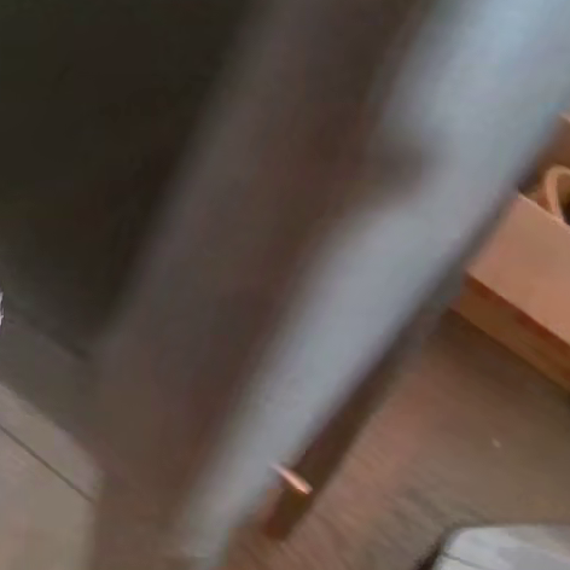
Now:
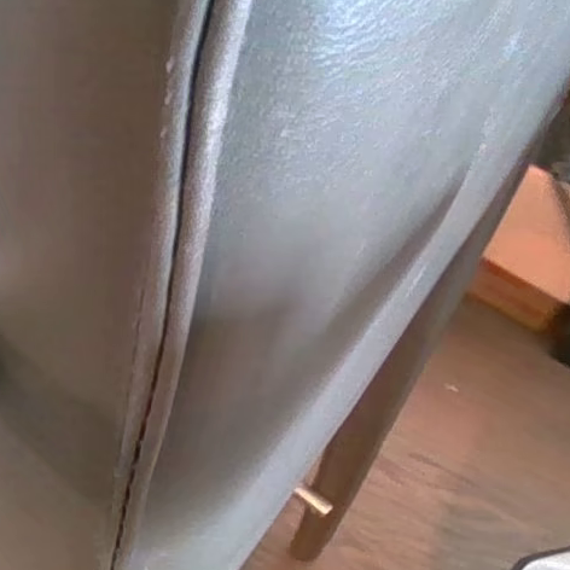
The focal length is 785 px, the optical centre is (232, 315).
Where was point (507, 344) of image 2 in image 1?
[544, 405]
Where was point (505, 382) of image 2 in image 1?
[542, 441]
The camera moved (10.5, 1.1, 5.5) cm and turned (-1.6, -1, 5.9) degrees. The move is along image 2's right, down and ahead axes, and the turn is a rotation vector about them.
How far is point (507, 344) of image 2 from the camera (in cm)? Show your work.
Match in image 1: (544, 405)
Lens distortion: small
Without the rotation = (544, 405) rotated by (1.6, 1, -5.9) degrees = (566, 350)
Parallax in x = 566 - 507 = 59 px
Pixels from centre = 566 - 232 = 334 px
Depth = (focal length * move right - pixels from centre * move ahead) / parallax = (785 * 10.5 - 334 * 5.5) / 59 = (8242.5 - 1837) / 59 = 6405.5 / 59 = 108.6 cm
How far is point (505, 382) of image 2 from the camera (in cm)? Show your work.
Match in image 1: (542, 441)
Lens distortion: small
Without the rotation = (542, 441) rotated by (1.6, 1, -5.9) degrees = (567, 386)
Parallax in x = 567 - 505 = 62 px
Pixels from centre = 567 - 232 = 335 px
Depth = (focal length * move right - pixels from centre * move ahead) / parallax = (785 * 10.5 - 335 * 5.5) / 62 = (8242.5 - 1842.5) / 62 = 6400 / 62 = 103.2 cm
